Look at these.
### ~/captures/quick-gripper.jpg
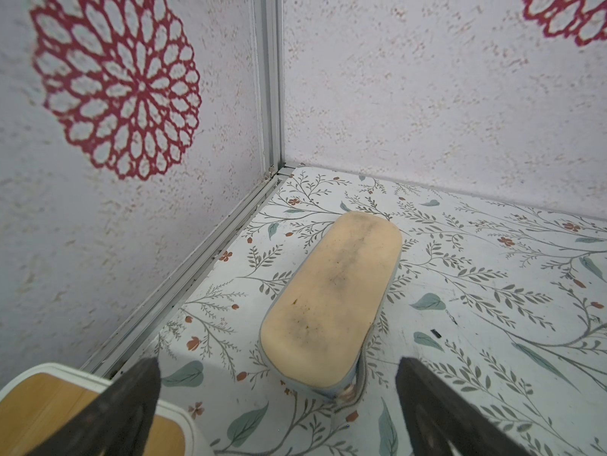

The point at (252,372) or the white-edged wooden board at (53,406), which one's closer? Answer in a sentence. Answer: Out of the white-edged wooden board at (53,406) and the point at (252,372), closest to the camera is the white-edged wooden board at (53,406).
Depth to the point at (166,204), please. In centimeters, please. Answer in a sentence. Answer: Seen from the camera, the point at (166,204) lies at a depth of 30.0 cm.
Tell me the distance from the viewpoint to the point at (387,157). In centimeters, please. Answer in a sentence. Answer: Measured from the camera, the point at (387,157) is 44.8 cm away.
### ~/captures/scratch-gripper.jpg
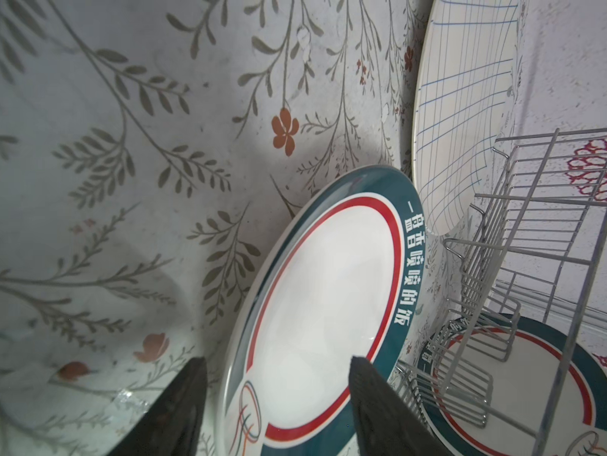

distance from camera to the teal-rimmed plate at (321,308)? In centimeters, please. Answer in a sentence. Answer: The estimated depth of the teal-rimmed plate at (321,308) from the camera is 16.6 cm.
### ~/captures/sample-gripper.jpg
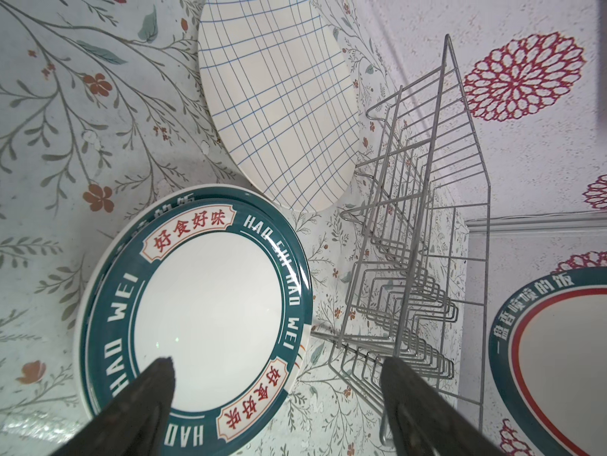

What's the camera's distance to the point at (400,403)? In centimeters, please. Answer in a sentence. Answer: The image puts the point at (400,403) at a depth of 8.3 cm.
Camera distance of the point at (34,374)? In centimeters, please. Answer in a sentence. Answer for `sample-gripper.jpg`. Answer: The point at (34,374) has a depth from the camera of 13.5 cm.
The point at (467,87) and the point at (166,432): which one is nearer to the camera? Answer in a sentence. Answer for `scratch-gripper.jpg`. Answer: Of the point at (166,432) and the point at (467,87), the one nearer the lens is the point at (166,432).
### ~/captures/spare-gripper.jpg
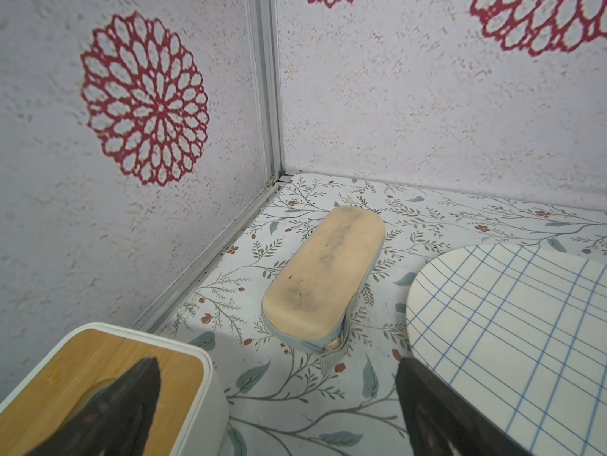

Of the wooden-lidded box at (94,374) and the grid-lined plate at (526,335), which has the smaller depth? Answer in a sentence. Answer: Out of the wooden-lidded box at (94,374) and the grid-lined plate at (526,335), closest to the camera is the wooden-lidded box.
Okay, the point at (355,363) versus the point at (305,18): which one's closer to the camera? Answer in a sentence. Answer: Of the point at (355,363) and the point at (305,18), nearest the camera position is the point at (355,363).
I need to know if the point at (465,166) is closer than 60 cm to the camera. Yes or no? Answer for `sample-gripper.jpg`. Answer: No
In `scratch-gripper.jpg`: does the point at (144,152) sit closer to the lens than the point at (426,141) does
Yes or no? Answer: Yes
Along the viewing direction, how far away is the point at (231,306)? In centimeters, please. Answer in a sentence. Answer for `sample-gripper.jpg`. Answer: The distance between the lens and the point at (231,306) is 22.3 cm.
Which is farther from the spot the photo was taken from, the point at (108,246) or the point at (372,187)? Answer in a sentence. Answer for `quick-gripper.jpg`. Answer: Seen from the camera, of the point at (108,246) and the point at (372,187) the further one is the point at (372,187).
